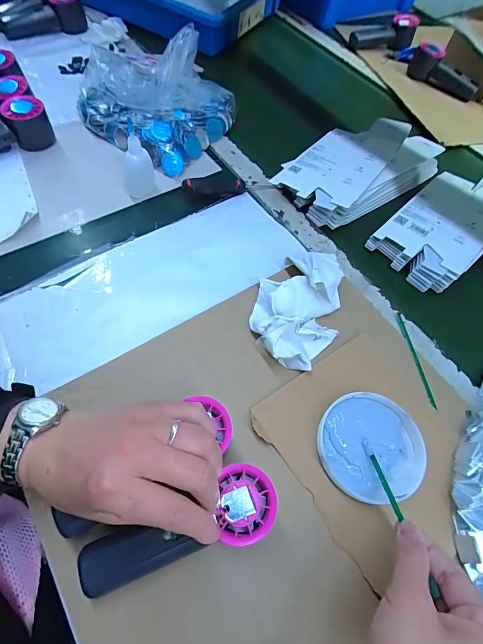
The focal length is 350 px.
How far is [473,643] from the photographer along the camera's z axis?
0.198 meters

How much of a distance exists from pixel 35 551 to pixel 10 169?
0.496 m

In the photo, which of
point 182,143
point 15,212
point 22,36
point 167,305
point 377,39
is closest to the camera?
point 167,305

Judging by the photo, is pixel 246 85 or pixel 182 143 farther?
pixel 246 85

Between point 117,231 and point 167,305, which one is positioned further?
point 117,231

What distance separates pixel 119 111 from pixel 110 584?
23.79 inches

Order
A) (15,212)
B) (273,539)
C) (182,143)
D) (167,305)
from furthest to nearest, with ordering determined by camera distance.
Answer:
(182,143) > (15,212) > (167,305) > (273,539)

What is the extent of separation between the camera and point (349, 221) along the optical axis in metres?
0.523

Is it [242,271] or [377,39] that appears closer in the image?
[242,271]

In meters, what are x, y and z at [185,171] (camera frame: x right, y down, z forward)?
(-0.087, -0.233, 0.542)

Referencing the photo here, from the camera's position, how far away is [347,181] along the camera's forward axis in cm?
51.4

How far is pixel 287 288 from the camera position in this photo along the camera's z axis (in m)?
0.397

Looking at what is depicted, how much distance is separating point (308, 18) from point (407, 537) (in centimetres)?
116.8

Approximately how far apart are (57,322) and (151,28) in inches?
29.92

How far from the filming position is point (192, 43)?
0.588m

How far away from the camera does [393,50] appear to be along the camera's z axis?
841 millimetres

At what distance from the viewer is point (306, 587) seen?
29.9 cm

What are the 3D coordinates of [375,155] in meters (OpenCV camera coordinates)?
(0.214, -0.265, 0.560)

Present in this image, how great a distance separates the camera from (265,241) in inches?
18.39

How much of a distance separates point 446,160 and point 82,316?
0.660m

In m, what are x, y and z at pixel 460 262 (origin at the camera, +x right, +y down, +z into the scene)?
(0.286, -0.077, 0.460)

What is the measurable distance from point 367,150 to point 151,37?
580 millimetres

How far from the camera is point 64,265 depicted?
1.433 feet
